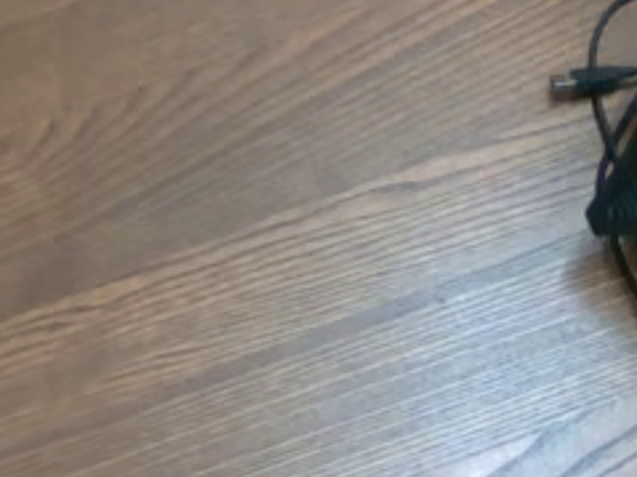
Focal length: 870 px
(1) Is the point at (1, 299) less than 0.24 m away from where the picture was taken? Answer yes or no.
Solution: no
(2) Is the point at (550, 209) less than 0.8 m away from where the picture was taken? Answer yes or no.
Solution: yes
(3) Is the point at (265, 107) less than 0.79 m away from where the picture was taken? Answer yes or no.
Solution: yes
